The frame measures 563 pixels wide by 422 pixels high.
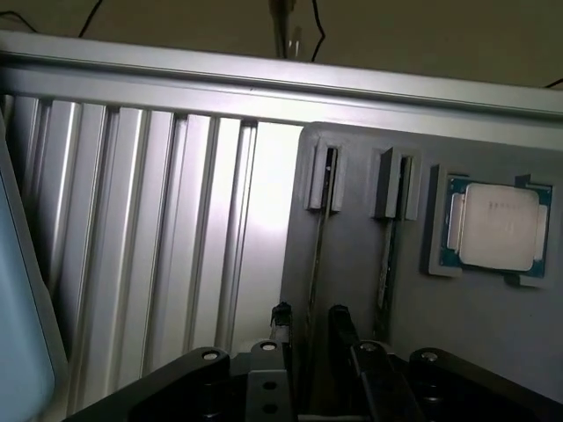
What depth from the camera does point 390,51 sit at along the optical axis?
3.380ft

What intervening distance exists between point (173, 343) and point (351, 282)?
104 millimetres

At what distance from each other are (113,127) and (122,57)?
41 millimetres

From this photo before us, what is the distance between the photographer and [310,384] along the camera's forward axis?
18.2 centimetres

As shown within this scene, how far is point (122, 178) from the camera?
19.6 cm

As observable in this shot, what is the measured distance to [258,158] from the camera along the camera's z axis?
7.69 inches

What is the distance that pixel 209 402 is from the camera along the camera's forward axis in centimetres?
9.5

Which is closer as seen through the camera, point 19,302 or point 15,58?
point 19,302

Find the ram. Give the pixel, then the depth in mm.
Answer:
(317,251), 187 mm

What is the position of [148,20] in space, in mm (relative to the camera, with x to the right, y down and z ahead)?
(-402, -589, 1038)

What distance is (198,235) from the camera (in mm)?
195

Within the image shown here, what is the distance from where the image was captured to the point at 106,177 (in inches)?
7.77

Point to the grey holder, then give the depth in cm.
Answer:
[352, 265], 18.7 cm

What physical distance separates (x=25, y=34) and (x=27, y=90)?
3.2cm

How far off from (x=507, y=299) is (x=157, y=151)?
8.21 inches

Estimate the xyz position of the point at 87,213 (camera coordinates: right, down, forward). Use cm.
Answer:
(-11.0, -0.1, 19.5)

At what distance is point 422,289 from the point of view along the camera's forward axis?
18.5 cm

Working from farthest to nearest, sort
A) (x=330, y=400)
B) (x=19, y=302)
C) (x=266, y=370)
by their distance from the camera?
1. (x=330, y=400)
2. (x=19, y=302)
3. (x=266, y=370)

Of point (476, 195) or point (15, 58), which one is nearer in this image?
point (476, 195)
